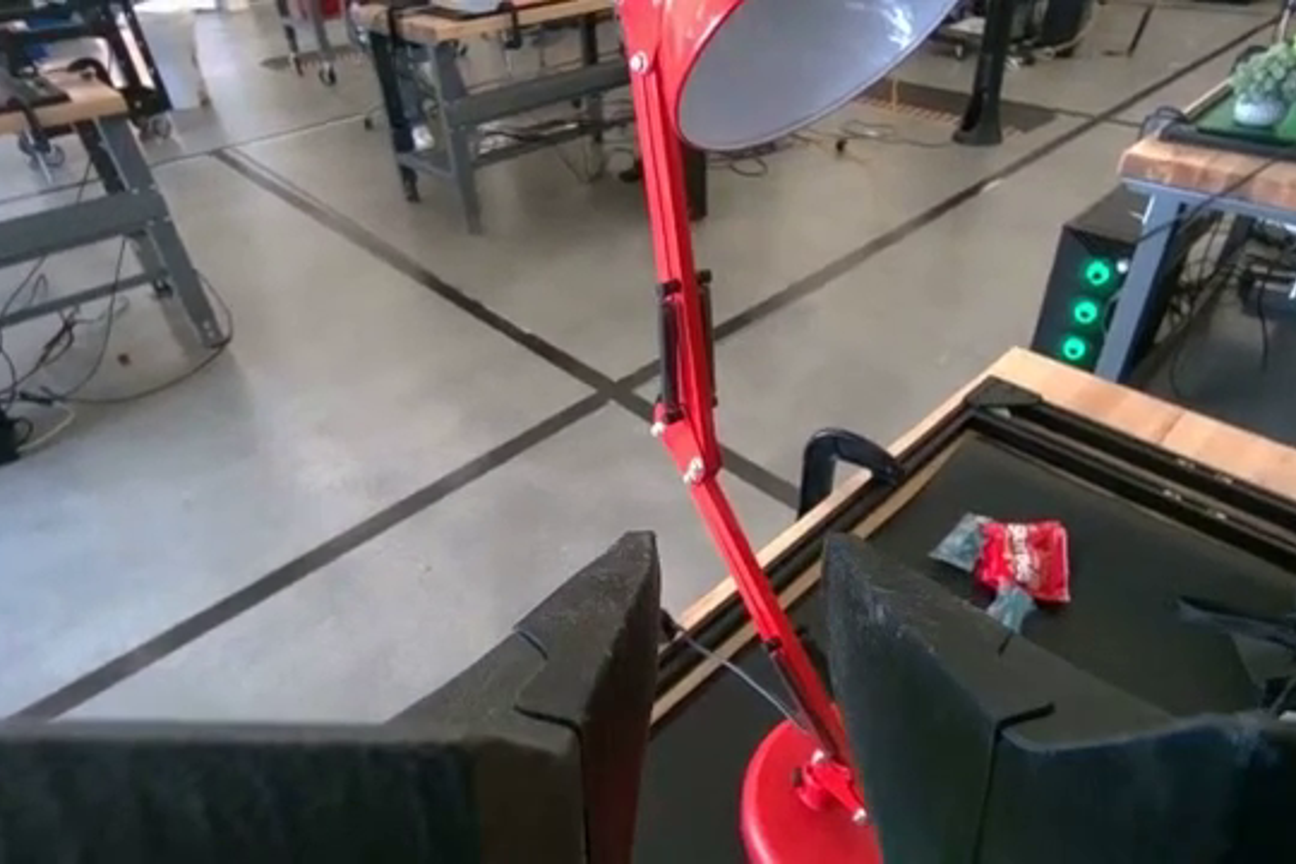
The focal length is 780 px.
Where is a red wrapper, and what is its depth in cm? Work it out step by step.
Pixel: (1021, 562)
Opposite edges: (978, 561), (1066, 561)
Apparent size = 1066 − 978 = 88 px
Physical size ≈ 7.2 cm
Distance from the camera = focal length × physical size ÷ apparent size = 780 × 7.2 ÷ 88 = 63.8 cm
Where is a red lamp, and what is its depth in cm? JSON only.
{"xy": [745, 63], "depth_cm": 28.4}
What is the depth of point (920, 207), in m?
3.532
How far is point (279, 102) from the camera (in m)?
5.306
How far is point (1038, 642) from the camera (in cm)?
60.0
